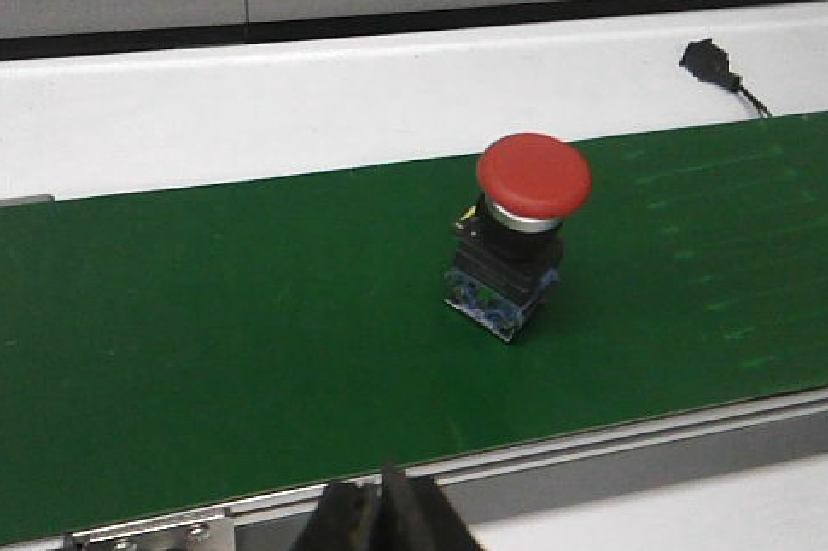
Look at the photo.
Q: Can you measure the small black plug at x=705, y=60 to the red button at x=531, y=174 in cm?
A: 34.2 cm.
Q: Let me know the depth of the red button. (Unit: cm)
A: 27.2 cm.
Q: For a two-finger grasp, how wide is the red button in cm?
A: 3.6 cm.
